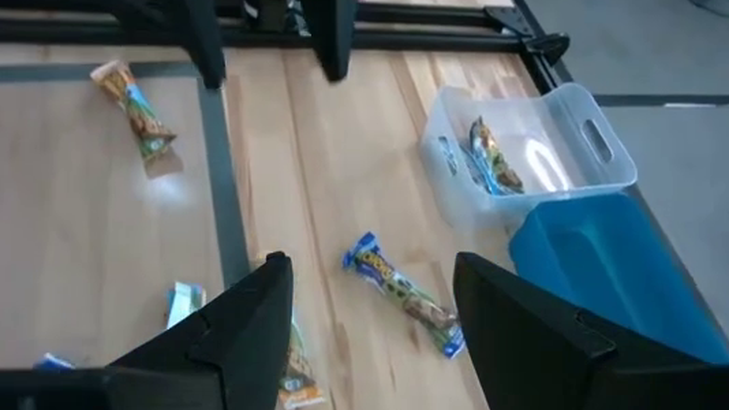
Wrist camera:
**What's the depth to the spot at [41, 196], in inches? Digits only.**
15.1

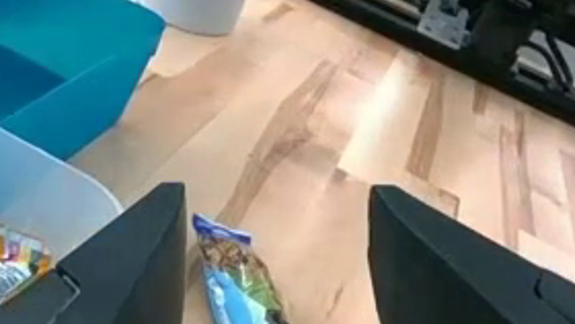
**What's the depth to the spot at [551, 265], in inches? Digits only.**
19.0

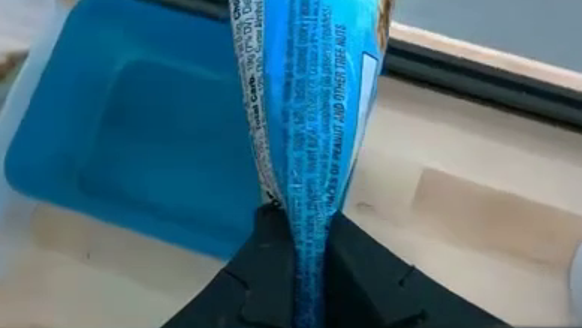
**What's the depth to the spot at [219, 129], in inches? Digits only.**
13.2

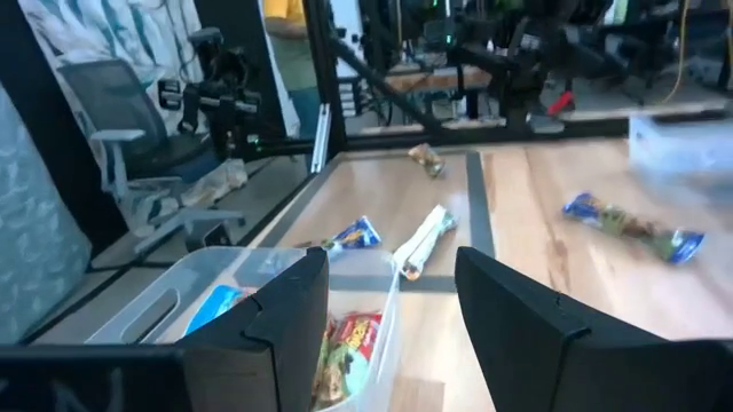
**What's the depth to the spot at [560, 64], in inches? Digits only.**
19.7

